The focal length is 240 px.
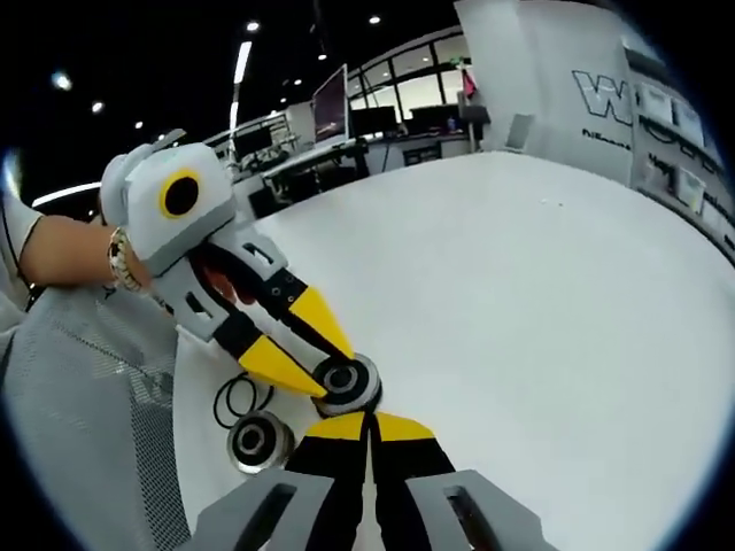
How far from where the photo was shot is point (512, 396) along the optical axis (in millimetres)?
116

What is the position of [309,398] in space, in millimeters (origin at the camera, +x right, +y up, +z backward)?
(-40, -70, -145)

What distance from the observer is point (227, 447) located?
0.104 meters

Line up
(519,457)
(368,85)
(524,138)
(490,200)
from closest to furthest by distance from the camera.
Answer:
(519,457)
(490,200)
(524,138)
(368,85)

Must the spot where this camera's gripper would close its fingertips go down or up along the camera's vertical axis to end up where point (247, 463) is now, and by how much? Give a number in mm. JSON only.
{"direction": "down", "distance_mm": 32}

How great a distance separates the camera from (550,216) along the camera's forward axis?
0.918 feet

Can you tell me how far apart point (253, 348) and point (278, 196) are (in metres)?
3.633

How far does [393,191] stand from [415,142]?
165.6cm

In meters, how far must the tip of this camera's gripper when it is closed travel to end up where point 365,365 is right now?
0.023

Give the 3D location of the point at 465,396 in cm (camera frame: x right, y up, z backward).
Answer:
(5.6, -6.2, -12.6)

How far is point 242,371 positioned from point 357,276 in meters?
0.143

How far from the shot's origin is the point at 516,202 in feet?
1.093

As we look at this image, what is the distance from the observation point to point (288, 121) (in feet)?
12.686

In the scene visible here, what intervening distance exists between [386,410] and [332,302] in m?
0.116

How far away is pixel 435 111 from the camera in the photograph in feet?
7.510

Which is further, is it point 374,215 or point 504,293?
point 374,215

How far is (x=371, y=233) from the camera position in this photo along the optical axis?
0.318m

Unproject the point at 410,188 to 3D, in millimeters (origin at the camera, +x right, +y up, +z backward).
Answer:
(83, 213, -463)

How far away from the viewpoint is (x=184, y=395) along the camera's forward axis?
0.515 ft

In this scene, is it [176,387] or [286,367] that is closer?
[286,367]

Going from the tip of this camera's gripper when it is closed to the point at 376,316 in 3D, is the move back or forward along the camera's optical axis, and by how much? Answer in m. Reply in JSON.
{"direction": "forward", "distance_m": 0.069}

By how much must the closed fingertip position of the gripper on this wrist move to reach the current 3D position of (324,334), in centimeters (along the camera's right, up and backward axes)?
(-3.0, 3.8, -0.9)

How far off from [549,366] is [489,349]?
4.6 centimetres

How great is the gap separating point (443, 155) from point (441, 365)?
221.5cm

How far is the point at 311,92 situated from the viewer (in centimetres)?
352.4

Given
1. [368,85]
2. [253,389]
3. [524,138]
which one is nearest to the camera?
[253,389]
